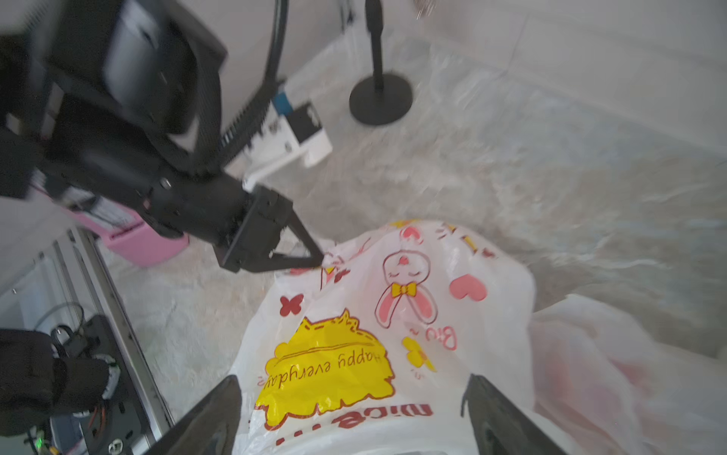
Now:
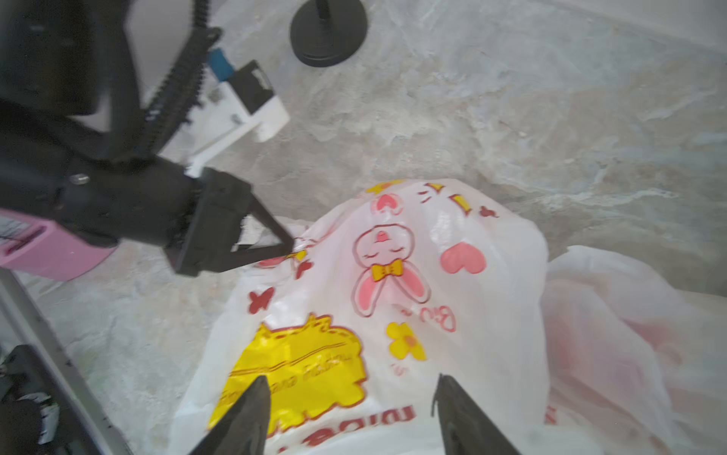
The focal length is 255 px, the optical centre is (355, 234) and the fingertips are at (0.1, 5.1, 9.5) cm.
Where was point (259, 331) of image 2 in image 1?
[301, 323]
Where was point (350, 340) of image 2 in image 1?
[376, 343]
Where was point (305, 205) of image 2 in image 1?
[347, 233]
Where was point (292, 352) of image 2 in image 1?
[328, 341]
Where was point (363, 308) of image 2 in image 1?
[382, 320]
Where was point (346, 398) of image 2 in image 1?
[376, 391]
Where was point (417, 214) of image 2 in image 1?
[434, 247]
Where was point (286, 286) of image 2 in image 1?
[317, 292]
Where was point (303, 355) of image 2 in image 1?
[339, 344]
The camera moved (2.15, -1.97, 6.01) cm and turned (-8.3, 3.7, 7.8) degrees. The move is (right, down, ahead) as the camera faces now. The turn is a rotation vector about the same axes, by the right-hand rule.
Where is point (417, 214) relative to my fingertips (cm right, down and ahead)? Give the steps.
Match in image 1: (434, 247)
Lens distortion: small, but non-square pixels can throw off triangulation
Depth by eye ≈ 20.3 cm
Right of the camera = (x − centre x) × depth / focal length = (417 − 355) × 20.3 / 255 = 4.9 cm
Down from the camera = (y − centre y) × depth / focal length = (214 − 234) × 20.3 / 255 = -1.6 cm
From the fingertips = (right, down, depth) − fingertips = (4.9, -1.6, 20.3) − (0.1, 5.1, 9.5) = (4.8, -6.7, 10.8) cm
Between the fingers? no
